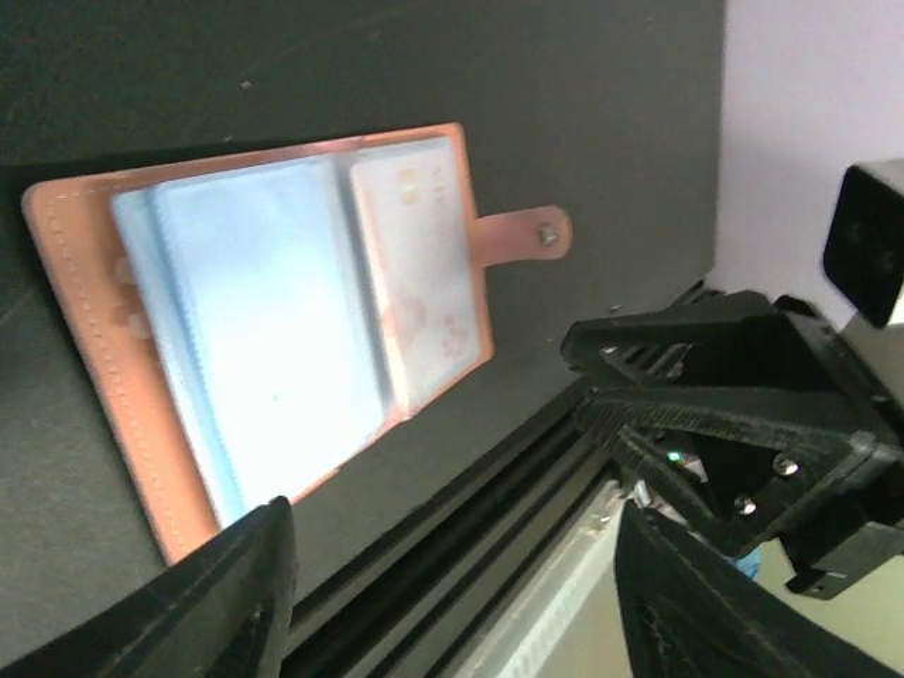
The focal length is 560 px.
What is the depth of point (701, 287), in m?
0.65
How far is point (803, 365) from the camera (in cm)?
19.1
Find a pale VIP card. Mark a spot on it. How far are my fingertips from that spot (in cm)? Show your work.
Where the fingertips would meet: pixel (456, 535), depth ≈ 9.6 cm
Pale VIP card: pixel (406, 182), depth ≈ 19.5 cm
Ahead = object depth − fingertip depth = 19.5 − 9.6 = 9.9 cm
Right of the fingertips ≈ -1.7 cm
Down from the fingertips ≈ -8.9 cm
Straight-line distance = √(ahead² + right² + down²) = √(9.9² + (-1.7)² + (-8.9)²) = 13.4 cm
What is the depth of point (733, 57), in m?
0.64
